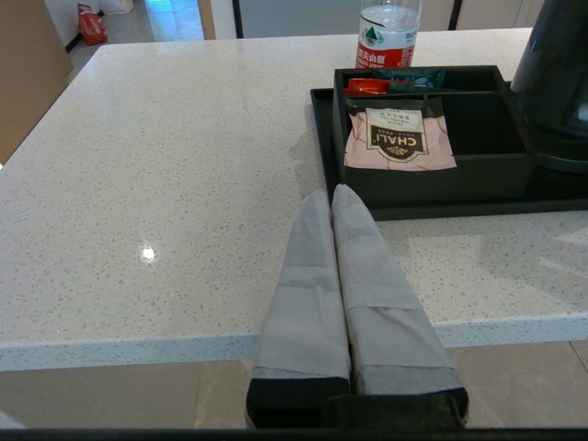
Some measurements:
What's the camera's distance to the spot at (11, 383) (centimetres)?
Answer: 35.7 centimetres or so.
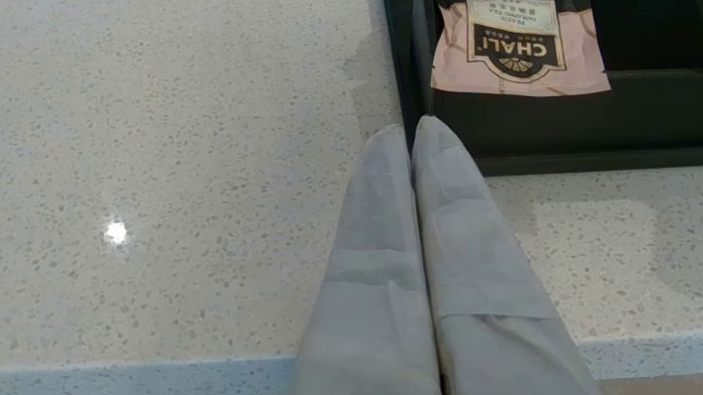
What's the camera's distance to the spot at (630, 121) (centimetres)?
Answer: 34.4 centimetres or so.
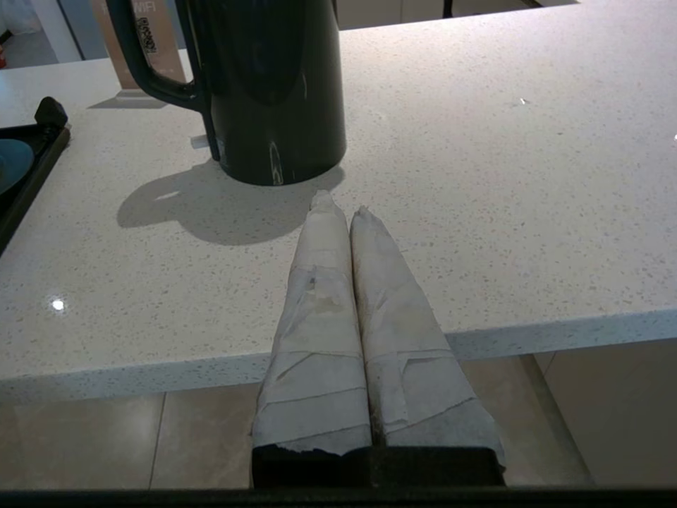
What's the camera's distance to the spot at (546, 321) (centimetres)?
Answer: 32.6 centimetres or so.
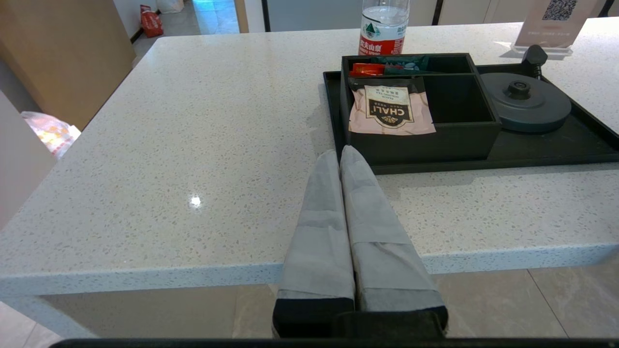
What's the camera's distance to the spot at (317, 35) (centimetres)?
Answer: 67.8 centimetres or so.
